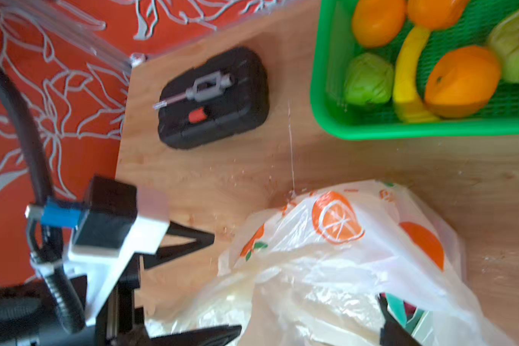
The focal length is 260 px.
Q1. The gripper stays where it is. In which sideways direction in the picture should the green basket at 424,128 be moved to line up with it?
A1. left

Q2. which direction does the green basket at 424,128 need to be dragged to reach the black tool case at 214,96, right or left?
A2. left

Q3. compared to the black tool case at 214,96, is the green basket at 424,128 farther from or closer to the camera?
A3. closer

